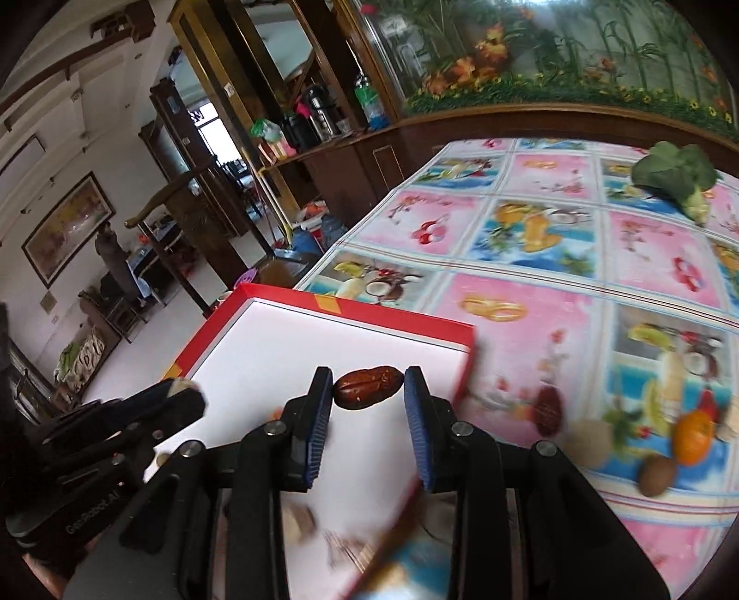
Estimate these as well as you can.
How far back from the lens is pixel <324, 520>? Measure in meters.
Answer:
It's 0.129 meters away.
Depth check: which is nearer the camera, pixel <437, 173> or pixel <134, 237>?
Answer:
I'd say pixel <437, 173>.
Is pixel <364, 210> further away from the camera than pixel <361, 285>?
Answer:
Yes
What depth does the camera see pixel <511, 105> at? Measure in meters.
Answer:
The depth is 0.815 meters.
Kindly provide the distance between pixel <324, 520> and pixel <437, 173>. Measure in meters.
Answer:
Roughly 0.464 meters in a straight line.
